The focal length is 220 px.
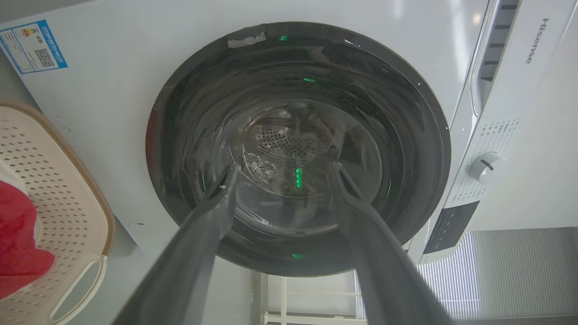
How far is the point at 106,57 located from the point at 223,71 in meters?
0.200

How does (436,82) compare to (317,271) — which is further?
(317,271)

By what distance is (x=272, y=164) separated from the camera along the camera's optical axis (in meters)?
0.459

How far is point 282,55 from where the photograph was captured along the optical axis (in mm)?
283

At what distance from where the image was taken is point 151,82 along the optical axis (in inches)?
13.58

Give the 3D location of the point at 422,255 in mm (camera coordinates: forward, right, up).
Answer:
(532, 328, -247)

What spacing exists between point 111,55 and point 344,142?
0.401 meters

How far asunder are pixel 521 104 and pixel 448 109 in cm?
12.6

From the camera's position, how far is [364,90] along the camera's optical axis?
30.0 centimetres

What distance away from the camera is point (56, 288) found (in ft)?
1.095

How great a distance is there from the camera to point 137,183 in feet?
1.541

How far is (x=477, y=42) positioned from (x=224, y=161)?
42.7cm

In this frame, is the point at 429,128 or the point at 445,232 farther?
the point at 445,232

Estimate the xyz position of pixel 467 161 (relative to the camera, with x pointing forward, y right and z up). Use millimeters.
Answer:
(383, 317, -13)

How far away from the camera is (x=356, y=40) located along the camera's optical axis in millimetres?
269

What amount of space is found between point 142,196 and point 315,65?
1.514 feet

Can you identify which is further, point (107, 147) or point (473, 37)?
point (107, 147)

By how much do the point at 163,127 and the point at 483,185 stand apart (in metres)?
0.590

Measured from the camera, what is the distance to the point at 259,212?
496 millimetres

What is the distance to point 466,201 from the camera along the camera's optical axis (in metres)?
0.439

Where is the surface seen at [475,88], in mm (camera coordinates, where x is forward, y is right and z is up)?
(317, 276, 97)
